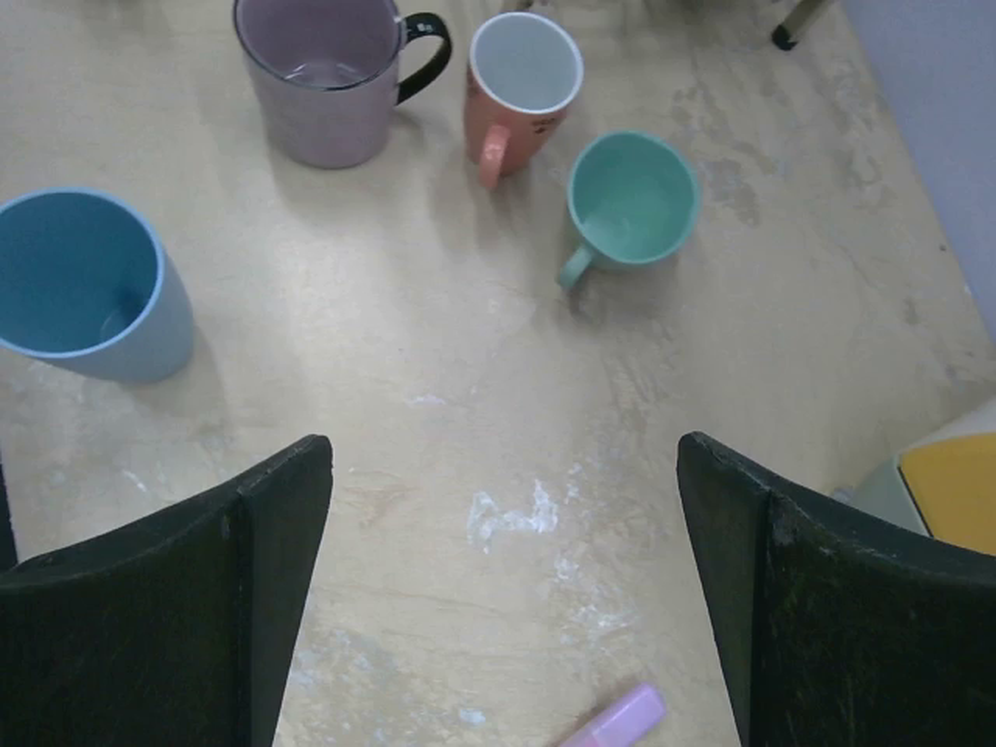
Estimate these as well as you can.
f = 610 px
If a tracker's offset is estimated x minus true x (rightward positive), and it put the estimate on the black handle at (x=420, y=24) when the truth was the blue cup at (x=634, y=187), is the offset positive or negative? Negative.
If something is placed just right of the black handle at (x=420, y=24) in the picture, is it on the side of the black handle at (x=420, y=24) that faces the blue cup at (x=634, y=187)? Yes.
